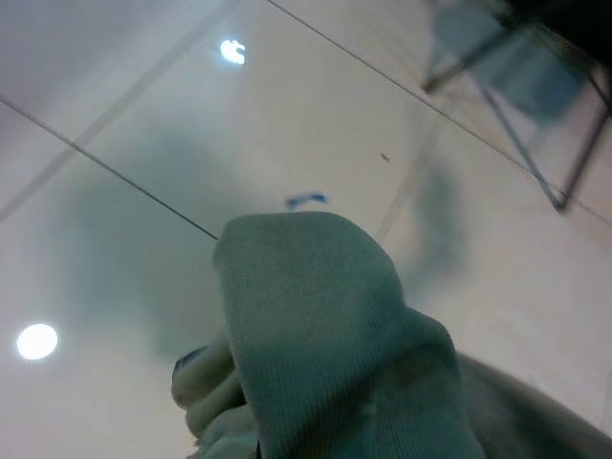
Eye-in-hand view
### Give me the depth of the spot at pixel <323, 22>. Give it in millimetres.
Maybe 865 millimeters.

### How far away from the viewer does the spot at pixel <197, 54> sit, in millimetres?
Depth: 794 millimeters.

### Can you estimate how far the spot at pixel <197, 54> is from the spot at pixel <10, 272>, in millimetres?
Roughly 523 millimeters.

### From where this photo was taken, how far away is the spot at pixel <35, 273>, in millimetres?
Roughly 612 millimeters from the viewpoint.

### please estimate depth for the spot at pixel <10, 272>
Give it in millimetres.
Somewhere near 607 millimeters.

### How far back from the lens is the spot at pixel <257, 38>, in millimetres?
I'd say 827 millimeters.

